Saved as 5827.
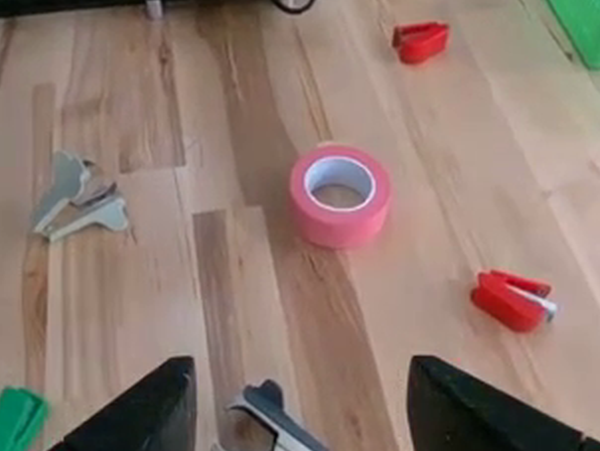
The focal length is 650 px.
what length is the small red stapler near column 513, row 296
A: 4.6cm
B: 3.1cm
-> A
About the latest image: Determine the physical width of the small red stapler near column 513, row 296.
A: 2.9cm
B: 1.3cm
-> A
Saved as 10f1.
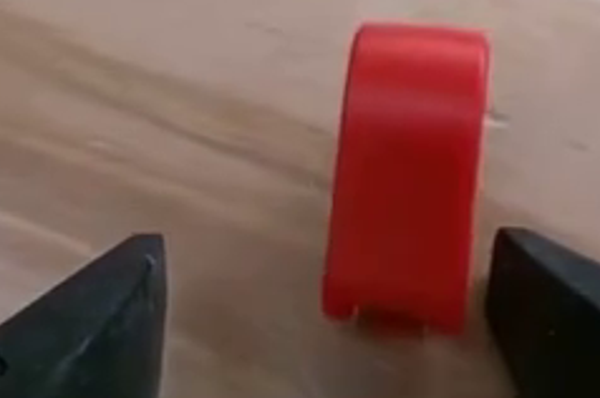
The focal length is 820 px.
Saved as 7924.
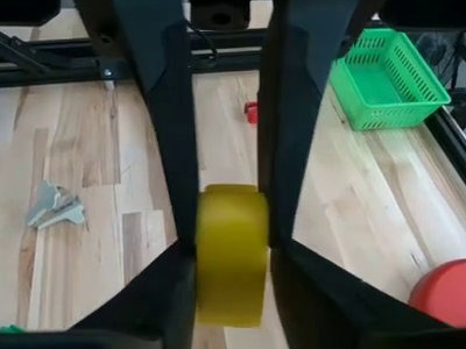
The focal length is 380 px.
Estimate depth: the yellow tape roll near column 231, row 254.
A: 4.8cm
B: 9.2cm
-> B
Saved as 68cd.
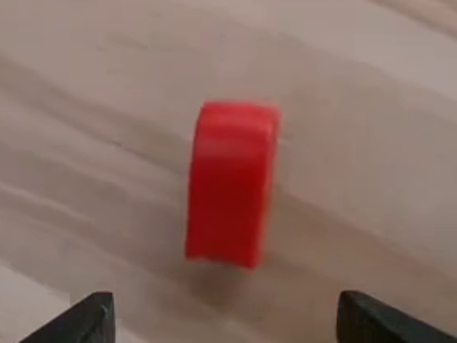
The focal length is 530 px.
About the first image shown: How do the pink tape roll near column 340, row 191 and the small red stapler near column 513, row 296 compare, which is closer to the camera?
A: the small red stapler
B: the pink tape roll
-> A
